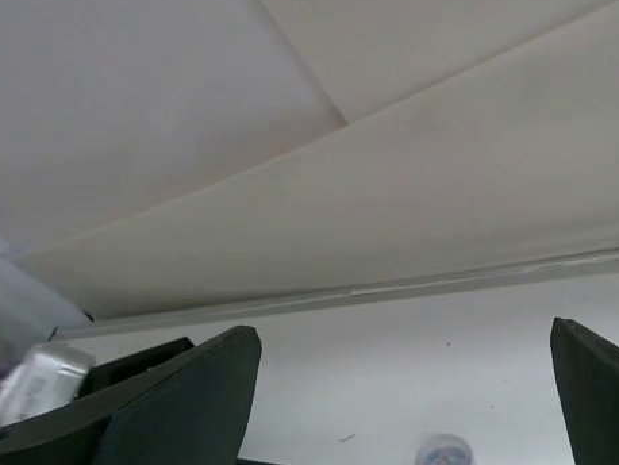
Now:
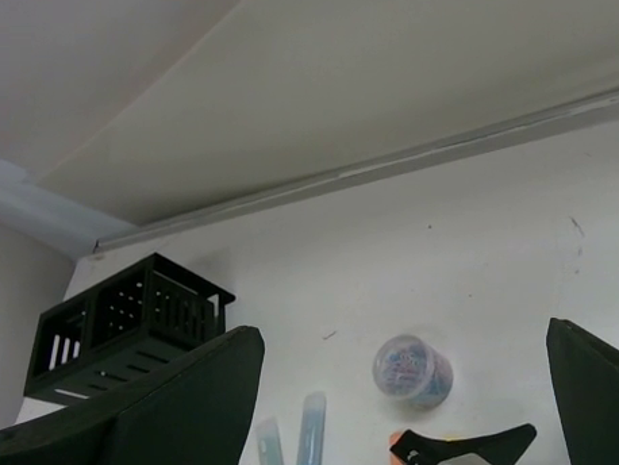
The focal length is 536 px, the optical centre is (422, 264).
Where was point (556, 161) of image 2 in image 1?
[559, 300]
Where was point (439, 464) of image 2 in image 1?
moved
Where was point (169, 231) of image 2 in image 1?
[152, 326]
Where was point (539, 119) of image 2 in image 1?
[541, 266]
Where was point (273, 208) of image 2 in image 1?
[280, 315]
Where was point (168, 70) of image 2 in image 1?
[234, 174]
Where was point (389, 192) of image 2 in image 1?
[405, 312]
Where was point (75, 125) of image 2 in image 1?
[101, 207]
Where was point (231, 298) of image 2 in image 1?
hidden
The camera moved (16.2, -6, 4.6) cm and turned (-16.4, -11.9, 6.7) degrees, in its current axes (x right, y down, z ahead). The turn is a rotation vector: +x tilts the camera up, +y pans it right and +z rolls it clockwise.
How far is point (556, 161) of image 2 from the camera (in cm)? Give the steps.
Same point in image 1: (559, 300)
Lens distortion: small
With the camera's turn undone = (559, 300) rotated by (16.4, 11.9, -6.7) degrees = (687, 115)
Parallax in x = 687 − 556 = 131 px
Pixels from centre = 687 − 422 = 265 px
Depth = (focal length × move right − pixels from centre × move ahead) / parallax = (536 × 16.2 − 265 × 4.6) / 131 = (8683.2 − 1219) / 131 = 7464.2 / 131 = 57.0 cm
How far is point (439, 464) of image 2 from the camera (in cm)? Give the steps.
Same point in image 1: it moved, so can't triangulate
Depth by eye ≈ 23.8 cm
